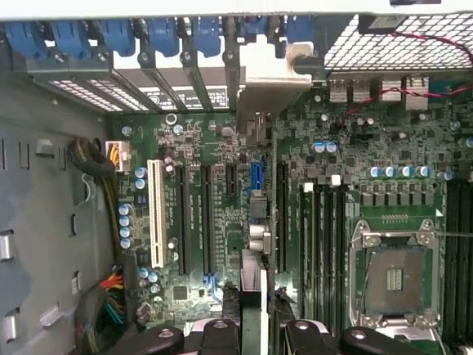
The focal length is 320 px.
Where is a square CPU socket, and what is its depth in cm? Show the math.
Position in the image: (396, 269)
Endpoints: (396, 247), (396, 314)
Size in pixels = 314 - 247 = 67 px
Actual size ~ 5.8 cm
Distance from the camera = focal length * actual size / size in pixels = 320 * 5.8 / 67 = 27.7 cm
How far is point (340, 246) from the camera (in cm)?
26.8
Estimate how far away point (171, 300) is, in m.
0.272
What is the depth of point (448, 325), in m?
0.272
